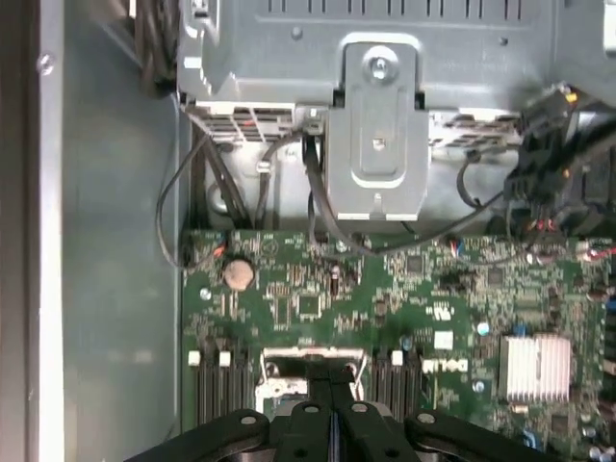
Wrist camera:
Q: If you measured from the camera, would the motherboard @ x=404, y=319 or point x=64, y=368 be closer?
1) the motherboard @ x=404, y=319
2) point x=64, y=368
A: 2) point x=64, y=368
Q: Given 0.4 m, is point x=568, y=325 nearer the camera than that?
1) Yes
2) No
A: 1) Yes
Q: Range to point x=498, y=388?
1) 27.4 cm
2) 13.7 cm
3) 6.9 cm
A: 1) 27.4 cm
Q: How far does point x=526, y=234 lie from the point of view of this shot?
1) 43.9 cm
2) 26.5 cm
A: 2) 26.5 cm
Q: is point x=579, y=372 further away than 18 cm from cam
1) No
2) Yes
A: 2) Yes
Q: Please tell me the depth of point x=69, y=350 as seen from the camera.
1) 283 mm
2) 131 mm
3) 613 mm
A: 2) 131 mm
